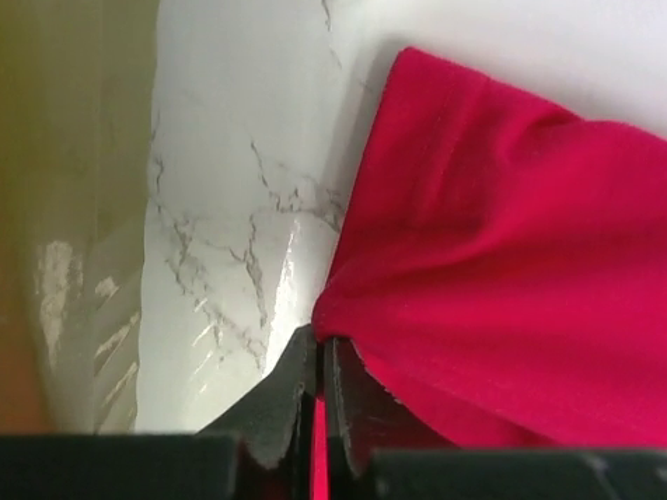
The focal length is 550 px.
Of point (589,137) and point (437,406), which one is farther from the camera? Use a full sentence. Depth comparison of point (437,406) and point (589,137): the farther is point (437,406).
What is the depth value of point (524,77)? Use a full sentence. Point (524,77) is at a depth of 152 mm.
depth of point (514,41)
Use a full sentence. Looking through the camera, point (514,41) is about 149 mm away.
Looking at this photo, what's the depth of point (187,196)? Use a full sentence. Point (187,196) sits 169 mm from the camera.
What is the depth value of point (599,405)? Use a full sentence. Point (599,405) is at a depth of 163 mm.
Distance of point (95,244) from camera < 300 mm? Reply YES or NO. YES
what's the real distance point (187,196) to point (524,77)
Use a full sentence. The Euclidean distance from point (187,196) to point (524,77) measures 103 mm.
